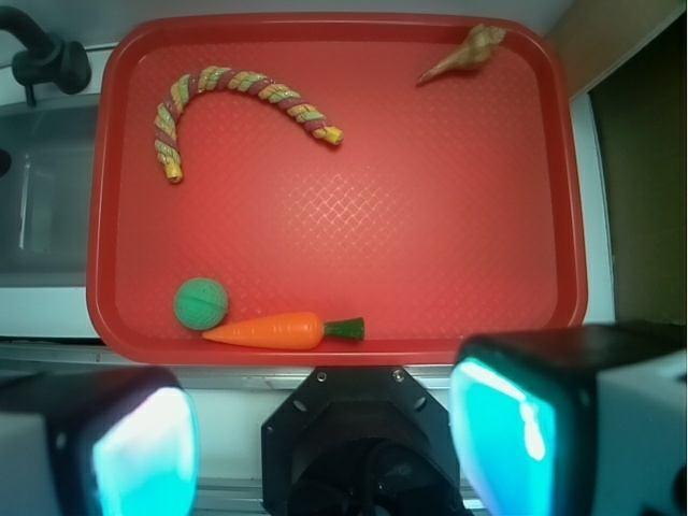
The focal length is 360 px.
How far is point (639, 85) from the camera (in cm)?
26.5
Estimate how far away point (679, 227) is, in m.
0.244
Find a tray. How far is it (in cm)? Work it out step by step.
Location: (430, 215)
Endpoints: (92, 190), (577, 190)
Span in pixels = 577 - 92 = 485 px
Real span ≈ 41.4 cm
Distance = focal length · real span / span in pixels = 360 · 41.4 / 485 = 30.7 cm
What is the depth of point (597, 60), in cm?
27.7
